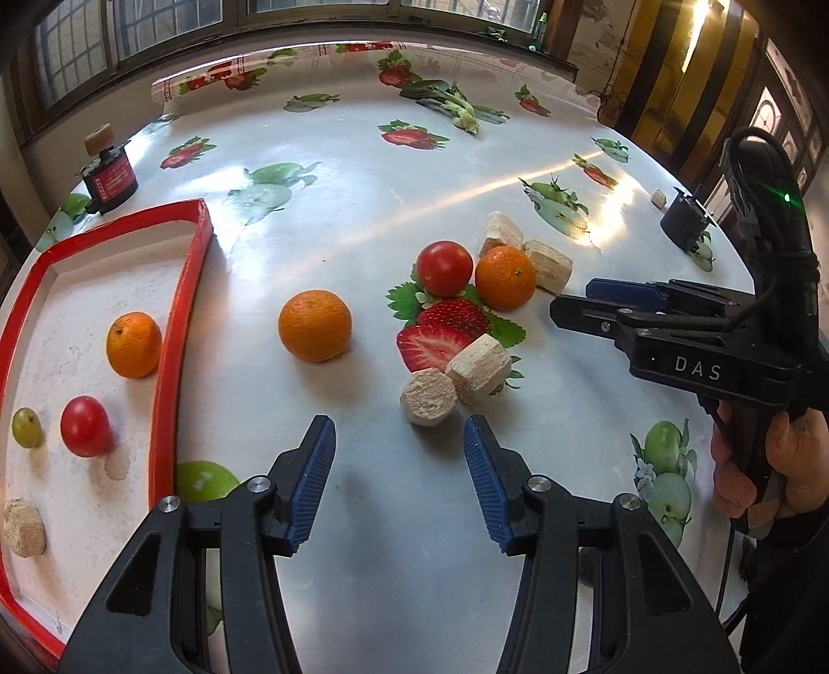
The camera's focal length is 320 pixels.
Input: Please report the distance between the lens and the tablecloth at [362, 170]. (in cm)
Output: 25.2 cm
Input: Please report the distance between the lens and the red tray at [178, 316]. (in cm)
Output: 13.3 cm
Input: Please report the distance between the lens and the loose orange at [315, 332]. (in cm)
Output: 13.8 cm
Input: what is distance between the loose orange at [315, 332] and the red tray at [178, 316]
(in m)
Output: 0.075 m
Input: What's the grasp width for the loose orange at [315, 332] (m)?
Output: 0.035 m
